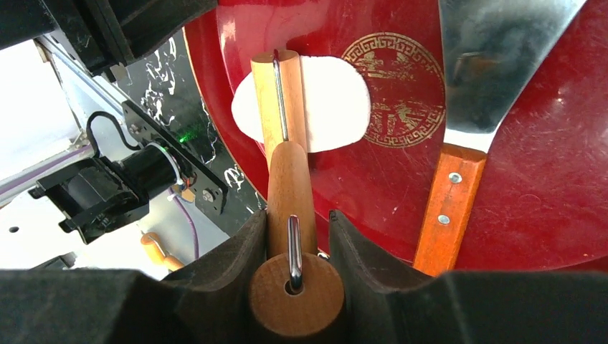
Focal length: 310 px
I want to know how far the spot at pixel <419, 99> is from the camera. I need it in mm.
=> 172
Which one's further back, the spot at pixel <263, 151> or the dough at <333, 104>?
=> spot at pixel <263, 151>
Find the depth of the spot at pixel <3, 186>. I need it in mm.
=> 581
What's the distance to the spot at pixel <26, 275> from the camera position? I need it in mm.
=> 35
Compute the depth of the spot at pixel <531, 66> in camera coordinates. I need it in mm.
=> 132
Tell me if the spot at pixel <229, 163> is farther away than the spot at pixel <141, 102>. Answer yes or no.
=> No
